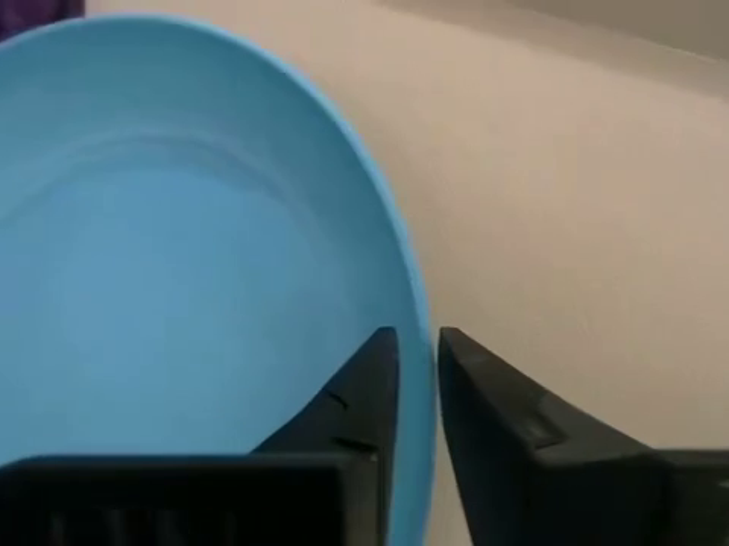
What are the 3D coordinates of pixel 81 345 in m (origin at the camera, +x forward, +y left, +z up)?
(0.159, 0.090, -0.023)

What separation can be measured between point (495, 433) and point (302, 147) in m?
0.100

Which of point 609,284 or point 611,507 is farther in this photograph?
point 609,284

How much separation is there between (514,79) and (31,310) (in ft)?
0.578

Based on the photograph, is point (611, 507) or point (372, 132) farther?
point (372, 132)

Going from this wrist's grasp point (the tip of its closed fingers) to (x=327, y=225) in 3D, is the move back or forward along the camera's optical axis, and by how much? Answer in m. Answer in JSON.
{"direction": "forward", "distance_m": 0.031}

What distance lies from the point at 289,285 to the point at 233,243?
0.077 ft

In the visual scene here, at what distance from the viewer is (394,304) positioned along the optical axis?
0.123m

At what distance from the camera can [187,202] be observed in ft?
0.515

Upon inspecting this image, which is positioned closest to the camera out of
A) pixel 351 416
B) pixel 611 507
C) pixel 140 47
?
pixel 611 507

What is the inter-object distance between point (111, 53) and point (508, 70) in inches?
4.95

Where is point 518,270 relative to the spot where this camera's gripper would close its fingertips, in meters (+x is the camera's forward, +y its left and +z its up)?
(0.034, -0.031, 0.018)

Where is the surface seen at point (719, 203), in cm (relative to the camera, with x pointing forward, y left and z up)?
(13.1, -9.8, 1.9)

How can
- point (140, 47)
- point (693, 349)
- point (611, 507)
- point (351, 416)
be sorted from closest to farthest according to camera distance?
point (611, 507), point (351, 416), point (693, 349), point (140, 47)

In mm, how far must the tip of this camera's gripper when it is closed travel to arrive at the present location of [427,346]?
5

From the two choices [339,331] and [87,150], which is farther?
[87,150]

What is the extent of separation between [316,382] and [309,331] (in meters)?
0.014

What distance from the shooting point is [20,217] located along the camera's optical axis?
0.173 meters

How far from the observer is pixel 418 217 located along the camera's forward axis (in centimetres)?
15.6

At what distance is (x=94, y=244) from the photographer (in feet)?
0.537

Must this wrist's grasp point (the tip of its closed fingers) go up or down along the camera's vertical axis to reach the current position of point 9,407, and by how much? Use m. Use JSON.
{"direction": "down", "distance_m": 0.026}

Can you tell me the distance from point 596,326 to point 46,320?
17.1 cm

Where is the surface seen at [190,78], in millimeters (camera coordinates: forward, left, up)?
(152, 53, 60)

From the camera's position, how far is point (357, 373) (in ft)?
0.261

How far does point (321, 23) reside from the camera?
182mm

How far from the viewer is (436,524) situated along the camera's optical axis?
13.4cm

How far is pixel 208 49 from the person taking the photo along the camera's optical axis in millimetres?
148
